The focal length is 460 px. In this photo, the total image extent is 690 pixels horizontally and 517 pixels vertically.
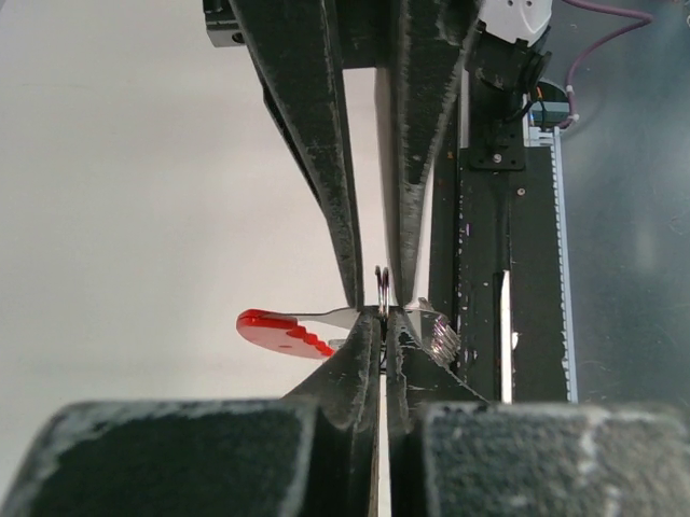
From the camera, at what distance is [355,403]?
0.248 ft

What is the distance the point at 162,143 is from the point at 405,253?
62.2 cm

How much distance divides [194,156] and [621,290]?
567 mm

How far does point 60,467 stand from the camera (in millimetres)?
33

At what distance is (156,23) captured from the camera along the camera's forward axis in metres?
0.749

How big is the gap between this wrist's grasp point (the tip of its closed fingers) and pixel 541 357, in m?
0.406

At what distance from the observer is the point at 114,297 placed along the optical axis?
59.0cm

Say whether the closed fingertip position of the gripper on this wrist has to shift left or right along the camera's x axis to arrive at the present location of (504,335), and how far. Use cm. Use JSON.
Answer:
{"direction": "right", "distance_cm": 16.5}

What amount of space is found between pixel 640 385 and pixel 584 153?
11.48 inches

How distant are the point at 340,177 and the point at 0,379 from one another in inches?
24.65

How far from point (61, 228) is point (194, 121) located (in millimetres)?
222

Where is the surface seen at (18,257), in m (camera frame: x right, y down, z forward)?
(-0.412, 0.000, 0.628)

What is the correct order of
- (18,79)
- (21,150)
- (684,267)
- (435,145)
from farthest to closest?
(18,79) → (21,150) → (684,267) → (435,145)

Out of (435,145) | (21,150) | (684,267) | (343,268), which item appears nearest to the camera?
(435,145)

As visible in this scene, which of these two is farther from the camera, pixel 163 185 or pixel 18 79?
pixel 18 79

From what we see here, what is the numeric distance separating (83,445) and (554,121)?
2.152 ft

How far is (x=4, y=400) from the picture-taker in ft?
1.844

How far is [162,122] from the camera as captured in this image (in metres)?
0.677

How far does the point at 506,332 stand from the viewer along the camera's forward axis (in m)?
0.504

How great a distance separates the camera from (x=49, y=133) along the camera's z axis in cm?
69.5

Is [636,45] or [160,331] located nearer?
[160,331]

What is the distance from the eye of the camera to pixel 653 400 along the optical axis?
457 mm

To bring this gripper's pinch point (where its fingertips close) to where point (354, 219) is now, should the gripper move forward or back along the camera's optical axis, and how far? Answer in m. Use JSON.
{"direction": "back", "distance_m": 0.027}

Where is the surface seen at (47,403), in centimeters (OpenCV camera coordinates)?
(-33.4, 16.4, 55.4)

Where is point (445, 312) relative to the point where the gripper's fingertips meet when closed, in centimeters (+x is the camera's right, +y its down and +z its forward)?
(10.5, 4.5, 38.3)

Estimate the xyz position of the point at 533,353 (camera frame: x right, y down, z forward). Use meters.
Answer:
(0.208, 0.105, 0.491)

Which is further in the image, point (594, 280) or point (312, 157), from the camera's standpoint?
point (594, 280)
